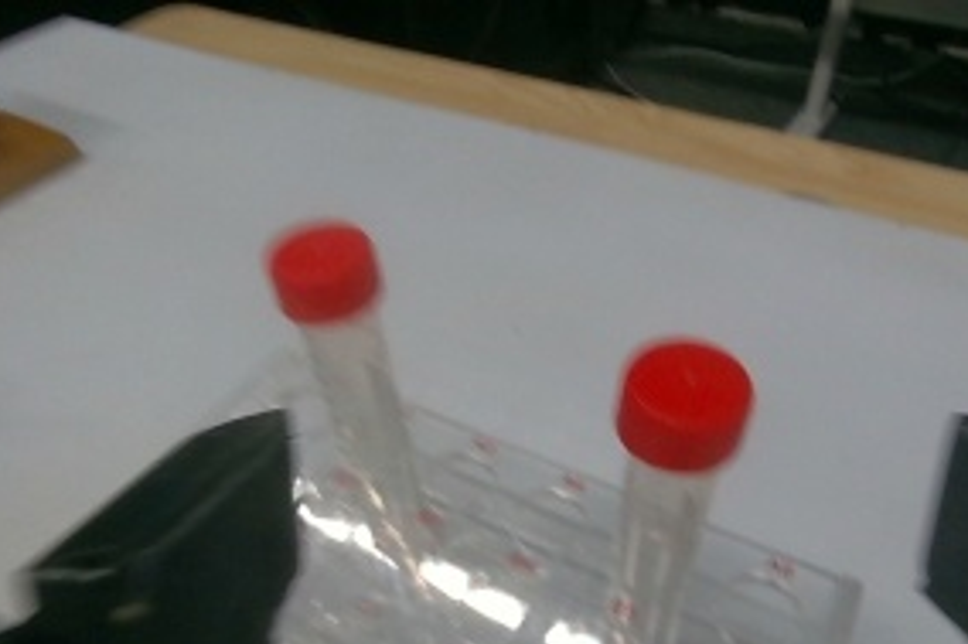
* **the red cap at <686, 400> grip opening (cm):** 1.9
* **the red cap at <686, 400> z-depth (cm):** 11.2
